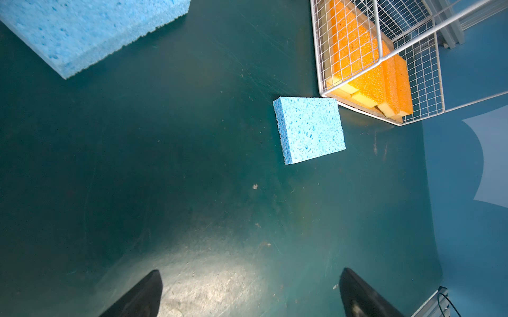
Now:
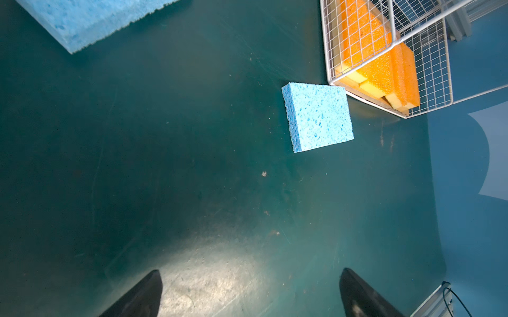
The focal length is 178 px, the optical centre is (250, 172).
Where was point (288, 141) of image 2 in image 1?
[280, 154]
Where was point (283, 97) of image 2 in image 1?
[274, 111]
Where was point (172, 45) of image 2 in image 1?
[164, 65]
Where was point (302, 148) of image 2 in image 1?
[292, 160]
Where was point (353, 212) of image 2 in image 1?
[346, 220]
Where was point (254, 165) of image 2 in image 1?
[245, 179]
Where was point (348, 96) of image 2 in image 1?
[340, 106]
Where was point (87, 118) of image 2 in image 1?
[80, 139]
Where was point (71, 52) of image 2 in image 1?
[65, 78]
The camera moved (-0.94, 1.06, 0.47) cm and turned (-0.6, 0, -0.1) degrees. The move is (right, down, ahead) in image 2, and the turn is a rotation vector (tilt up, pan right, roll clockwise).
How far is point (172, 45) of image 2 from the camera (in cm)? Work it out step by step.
Match in image 1: (164, 65)
Lens distortion: small, but non-square pixels can throw off triangulation
Estimated depth ~ 14.6 cm
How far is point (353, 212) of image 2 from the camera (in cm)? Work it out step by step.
Match in image 1: (346, 220)
Lens distortion: small
Without the rotation = (346, 220) rotated by (0.6, 0, 0.1) degrees = (346, 218)
Parallax in x = 346 - 353 = -7 px, too small to triangulate
Estimated depth ~ 27.4 cm
